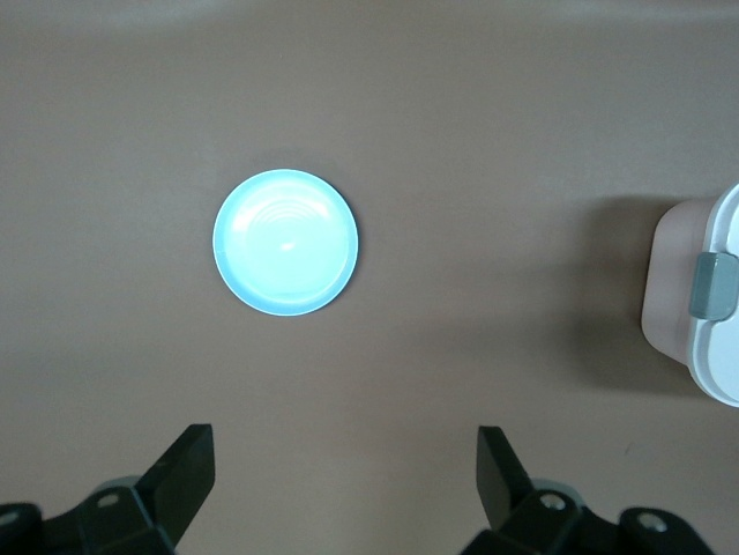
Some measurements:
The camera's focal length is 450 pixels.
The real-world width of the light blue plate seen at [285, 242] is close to 0.18 metres.
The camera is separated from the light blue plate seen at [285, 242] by 0.58 metres.
